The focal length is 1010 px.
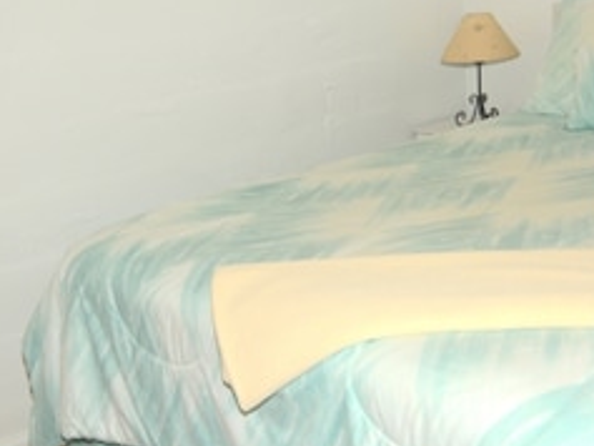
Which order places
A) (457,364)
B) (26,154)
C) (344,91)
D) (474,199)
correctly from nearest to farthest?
(457,364), (474,199), (26,154), (344,91)

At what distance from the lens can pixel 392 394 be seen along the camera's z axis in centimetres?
145

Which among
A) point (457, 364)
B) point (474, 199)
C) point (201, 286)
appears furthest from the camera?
point (474, 199)

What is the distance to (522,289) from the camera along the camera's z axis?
161 centimetres

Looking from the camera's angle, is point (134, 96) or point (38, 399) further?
point (134, 96)

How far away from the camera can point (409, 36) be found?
11.7ft

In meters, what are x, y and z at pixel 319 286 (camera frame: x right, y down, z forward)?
(0.04, 0.11, 1.73)

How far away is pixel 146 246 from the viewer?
207 cm

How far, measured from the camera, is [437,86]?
370 cm

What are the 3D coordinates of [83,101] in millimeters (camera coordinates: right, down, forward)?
(-587, -334, 2745)

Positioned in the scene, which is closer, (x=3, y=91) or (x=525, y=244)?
(x=525, y=244)

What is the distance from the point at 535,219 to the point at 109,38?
133 cm

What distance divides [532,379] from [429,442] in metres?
0.16

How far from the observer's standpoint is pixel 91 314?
82.2 inches

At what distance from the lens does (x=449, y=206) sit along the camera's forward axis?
2.18 m

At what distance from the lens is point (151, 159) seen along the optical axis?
9.60 ft

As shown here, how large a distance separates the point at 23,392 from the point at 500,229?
1461 mm

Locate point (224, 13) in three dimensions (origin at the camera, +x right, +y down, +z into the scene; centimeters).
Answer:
(-22, -63, 303)

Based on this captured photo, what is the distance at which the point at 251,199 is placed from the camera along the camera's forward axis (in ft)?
7.62

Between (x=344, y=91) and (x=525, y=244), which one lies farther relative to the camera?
(x=344, y=91)

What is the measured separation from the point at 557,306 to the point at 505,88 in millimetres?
2291

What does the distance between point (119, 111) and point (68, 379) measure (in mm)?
959

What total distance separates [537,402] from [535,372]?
0.06 m
